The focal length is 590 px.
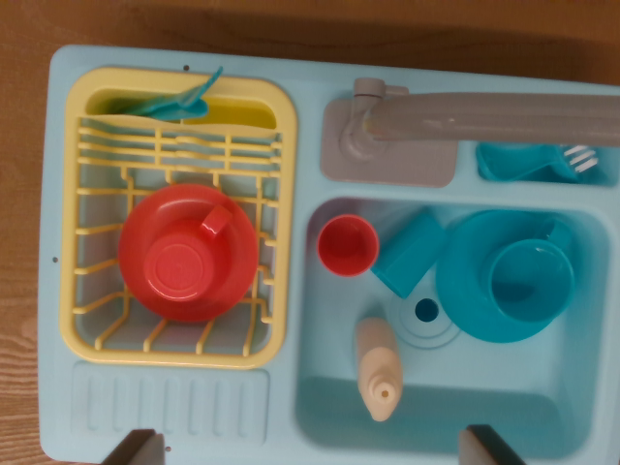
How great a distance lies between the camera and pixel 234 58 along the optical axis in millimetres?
379

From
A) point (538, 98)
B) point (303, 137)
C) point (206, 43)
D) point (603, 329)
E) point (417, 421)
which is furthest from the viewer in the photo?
point (206, 43)

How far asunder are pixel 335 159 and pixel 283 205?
4.4 centimetres

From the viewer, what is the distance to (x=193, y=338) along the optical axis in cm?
40.3

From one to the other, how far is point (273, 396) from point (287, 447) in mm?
36

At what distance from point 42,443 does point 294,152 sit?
0.811 ft

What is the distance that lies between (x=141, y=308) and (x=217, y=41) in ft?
0.70

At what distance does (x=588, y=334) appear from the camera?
1.360 feet

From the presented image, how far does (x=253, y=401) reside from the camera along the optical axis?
1.278ft

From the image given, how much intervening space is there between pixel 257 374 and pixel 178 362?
0.167 ft

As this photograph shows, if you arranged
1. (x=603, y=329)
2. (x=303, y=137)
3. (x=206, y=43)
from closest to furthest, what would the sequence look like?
1. (x=303, y=137)
2. (x=603, y=329)
3. (x=206, y=43)

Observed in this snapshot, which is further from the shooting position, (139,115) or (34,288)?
(34,288)

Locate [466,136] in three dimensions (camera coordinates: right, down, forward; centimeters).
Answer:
(5.8, -3.9, 22.7)

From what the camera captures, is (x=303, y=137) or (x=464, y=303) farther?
(x=464, y=303)

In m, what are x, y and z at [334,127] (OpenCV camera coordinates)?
(0.013, -0.068, 0.360)

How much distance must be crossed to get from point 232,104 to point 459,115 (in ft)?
0.65

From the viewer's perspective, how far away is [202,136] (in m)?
0.41

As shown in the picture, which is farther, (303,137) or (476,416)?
(476,416)

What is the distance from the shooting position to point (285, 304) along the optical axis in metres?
0.38

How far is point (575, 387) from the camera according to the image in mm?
427

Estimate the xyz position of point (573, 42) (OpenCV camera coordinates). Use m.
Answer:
(0.205, -0.155, 0.470)

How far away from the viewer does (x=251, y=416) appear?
15.38 inches

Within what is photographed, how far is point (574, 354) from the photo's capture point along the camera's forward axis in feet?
1.41
